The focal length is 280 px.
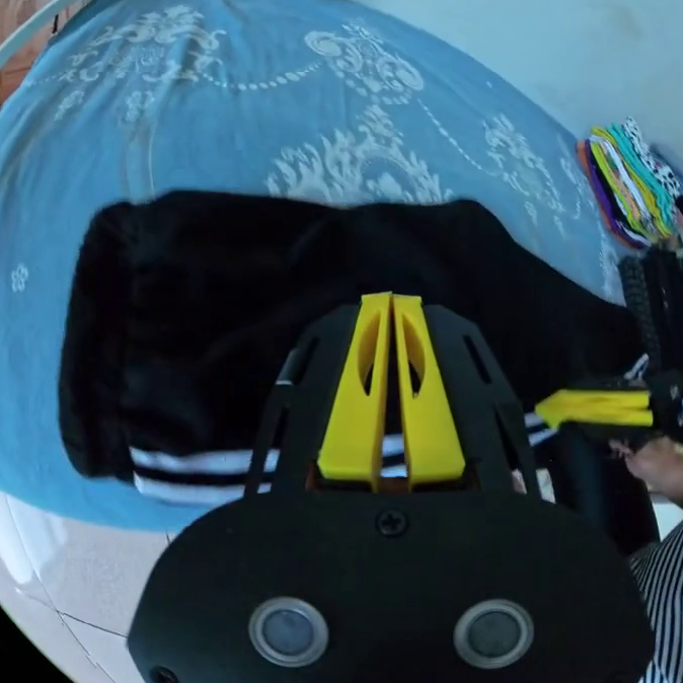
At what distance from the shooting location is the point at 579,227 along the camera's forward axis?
1.687ft

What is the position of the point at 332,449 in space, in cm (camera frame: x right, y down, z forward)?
(-0.3, 2.7, 7.0)

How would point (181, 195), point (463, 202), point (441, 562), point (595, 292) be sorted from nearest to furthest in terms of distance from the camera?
point (441, 562), point (181, 195), point (463, 202), point (595, 292)

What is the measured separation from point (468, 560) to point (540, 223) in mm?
613

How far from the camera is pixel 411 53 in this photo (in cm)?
41.4

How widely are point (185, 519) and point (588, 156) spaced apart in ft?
4.405

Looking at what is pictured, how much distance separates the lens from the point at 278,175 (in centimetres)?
27.7

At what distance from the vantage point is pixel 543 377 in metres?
0.330

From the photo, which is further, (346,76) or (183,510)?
(346,76)

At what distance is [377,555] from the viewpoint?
46 millimetres

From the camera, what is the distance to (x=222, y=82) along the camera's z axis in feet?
0.877

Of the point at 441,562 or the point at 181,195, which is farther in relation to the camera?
the point at 181,195

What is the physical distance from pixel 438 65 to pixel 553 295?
601 millimetres

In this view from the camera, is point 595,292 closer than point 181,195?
No

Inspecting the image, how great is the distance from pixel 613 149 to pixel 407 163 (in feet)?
2.894

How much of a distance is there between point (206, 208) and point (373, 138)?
0.875 feet

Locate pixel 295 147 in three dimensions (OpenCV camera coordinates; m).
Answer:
(-0.064, -0.226, 0.289)

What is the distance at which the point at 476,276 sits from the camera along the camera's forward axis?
1.063 feet

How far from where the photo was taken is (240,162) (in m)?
0.265

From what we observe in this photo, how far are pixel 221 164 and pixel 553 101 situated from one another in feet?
3.807

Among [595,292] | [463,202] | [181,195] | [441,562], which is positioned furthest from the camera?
[595,292]

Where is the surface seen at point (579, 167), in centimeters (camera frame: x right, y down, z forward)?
(80.4, -59.4, 62.7)

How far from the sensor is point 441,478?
6.2 cm
